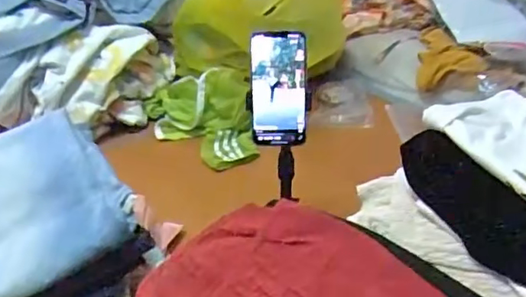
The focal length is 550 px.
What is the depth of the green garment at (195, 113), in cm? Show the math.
Opposite edges: (148, 114), (249, 114)
Real size parallel to the image plane ≈ 19.8 cm
Apparent size = 249 − 148 = 101 px
Depth = focal length × real size ÷ apparent size = 550 × 19.8 ÷ 101 = 107.8 cm
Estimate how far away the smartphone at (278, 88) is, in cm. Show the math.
Opposite edges: (278, 31), (278, 145)
Real size parallel to the image plane ≈ 15.3 cm
Apparent size = 145 − 31 = 114 px
Depth = focal length × real size ÷ apparent size = 550 × 15.3 ÷ 114 = 73.8 cm
